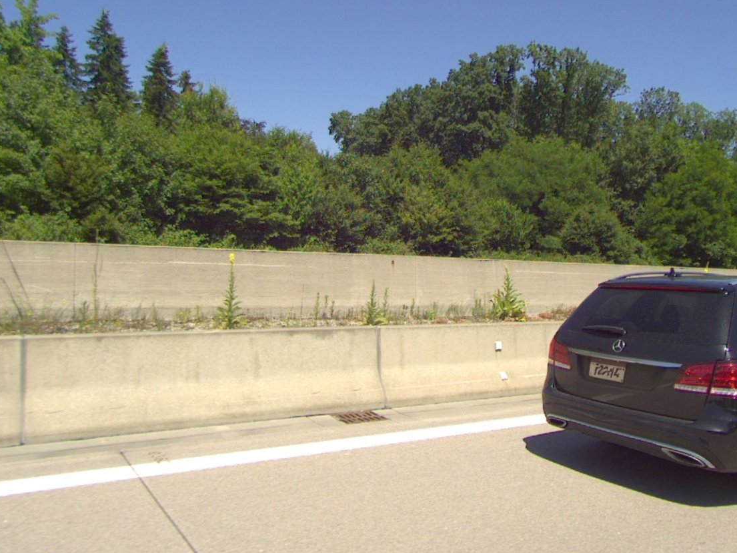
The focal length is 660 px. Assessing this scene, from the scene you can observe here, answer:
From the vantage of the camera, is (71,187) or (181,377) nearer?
(181,377)

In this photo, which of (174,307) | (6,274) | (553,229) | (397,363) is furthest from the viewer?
(553,229)

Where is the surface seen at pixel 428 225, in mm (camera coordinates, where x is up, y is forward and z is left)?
(2809, 37150, -3389)

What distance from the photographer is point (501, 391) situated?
320cm

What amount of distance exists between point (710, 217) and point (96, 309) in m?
52.1

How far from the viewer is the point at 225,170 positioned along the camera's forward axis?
31411 millimetres

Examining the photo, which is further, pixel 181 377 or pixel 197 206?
pixel 197 206

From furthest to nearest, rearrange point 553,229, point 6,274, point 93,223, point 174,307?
point 553,229, point 93,223, point 174,307, point 6,274

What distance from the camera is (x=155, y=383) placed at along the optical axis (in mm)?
5993

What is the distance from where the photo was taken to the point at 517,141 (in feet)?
184

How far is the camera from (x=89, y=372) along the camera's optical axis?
573 cm

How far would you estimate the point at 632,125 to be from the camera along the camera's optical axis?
178 ft

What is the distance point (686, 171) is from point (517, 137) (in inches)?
530

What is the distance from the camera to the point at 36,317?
7.39 metres

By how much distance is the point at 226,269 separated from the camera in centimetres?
870

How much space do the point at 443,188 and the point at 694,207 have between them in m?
23.3

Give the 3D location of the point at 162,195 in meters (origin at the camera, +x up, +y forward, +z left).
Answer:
(3.69, 30.92, 9.79)

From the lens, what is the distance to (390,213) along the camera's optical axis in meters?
37.1

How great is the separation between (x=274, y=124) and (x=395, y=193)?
7.79 meters

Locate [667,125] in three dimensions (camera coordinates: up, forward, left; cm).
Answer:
(1206, 5487, -2489)

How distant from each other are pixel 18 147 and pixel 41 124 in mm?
1426

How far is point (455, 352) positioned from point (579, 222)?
149ft

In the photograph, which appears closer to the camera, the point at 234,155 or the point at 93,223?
the point at 93,223
